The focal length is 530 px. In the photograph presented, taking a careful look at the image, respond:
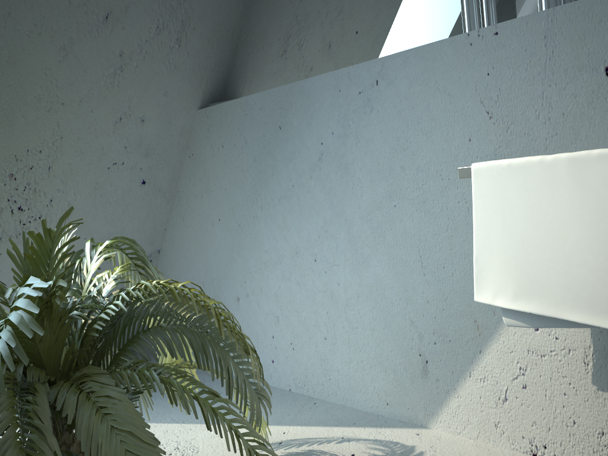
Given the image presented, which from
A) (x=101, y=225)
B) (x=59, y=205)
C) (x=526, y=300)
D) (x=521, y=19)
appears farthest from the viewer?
(x=101, y=225)

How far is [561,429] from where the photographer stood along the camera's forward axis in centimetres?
147

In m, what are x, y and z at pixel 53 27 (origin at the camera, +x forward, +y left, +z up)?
(1.69, 0.80, 0.64)

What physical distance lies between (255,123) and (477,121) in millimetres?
914

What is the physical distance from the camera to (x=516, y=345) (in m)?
1.51

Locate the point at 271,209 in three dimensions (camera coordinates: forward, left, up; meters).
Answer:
(2.10, 0.13, 0.07)

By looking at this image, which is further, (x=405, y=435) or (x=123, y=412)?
(x=405, y=435)

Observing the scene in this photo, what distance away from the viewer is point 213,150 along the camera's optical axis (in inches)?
89.9

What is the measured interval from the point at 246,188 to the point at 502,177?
1172 mm

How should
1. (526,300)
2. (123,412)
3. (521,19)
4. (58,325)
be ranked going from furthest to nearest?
1. (521,19)
2. (526,300)
3. (58,325)
4. (123,412)

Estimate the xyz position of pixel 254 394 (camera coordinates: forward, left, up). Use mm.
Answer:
(1339, 126, -424)

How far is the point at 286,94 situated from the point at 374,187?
0.51 meters

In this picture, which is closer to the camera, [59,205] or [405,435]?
[405,435]

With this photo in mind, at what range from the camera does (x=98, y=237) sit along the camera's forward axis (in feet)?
7.72

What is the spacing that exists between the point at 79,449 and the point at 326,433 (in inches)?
33.2

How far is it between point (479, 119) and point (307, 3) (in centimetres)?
86

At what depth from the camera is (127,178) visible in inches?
89.3

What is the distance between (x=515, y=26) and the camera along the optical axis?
4.49 feet

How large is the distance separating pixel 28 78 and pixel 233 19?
32.6 inches

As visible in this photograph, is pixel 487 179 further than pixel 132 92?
No

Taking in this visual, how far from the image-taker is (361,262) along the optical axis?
6.04ft

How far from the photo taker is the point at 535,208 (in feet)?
3.98

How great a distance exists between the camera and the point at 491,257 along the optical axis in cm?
130
